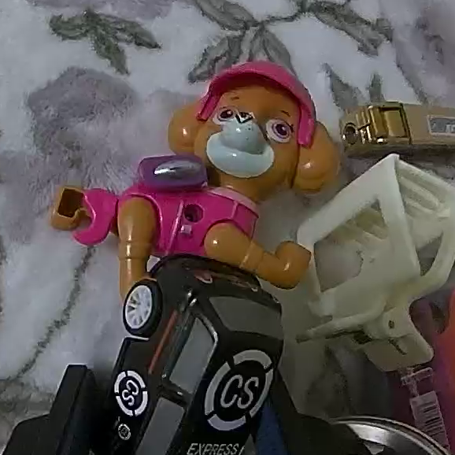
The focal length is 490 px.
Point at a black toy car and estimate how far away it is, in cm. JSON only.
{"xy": [197, 362], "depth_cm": 9.3}
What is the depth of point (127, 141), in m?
0.142
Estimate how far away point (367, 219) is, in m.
0.121
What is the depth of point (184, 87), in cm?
15.1
